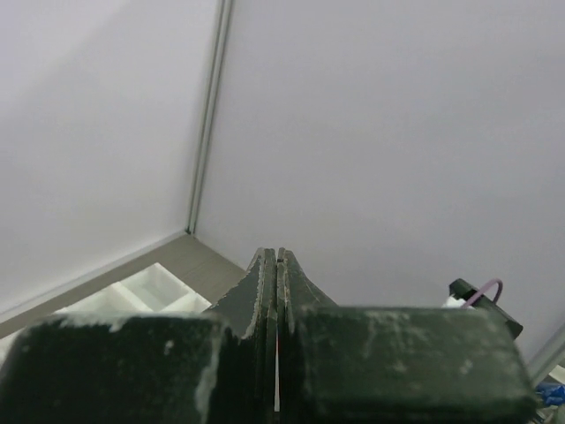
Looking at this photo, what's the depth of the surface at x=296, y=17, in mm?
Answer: 808mm or so.
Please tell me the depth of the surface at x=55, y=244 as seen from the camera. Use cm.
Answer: It's roughly 78.6cm from the lens.
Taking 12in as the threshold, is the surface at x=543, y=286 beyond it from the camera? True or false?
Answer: true
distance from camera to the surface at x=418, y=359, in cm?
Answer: Around 3.2cm.
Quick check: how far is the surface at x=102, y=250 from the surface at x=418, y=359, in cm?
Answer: About 101.8cm apart.
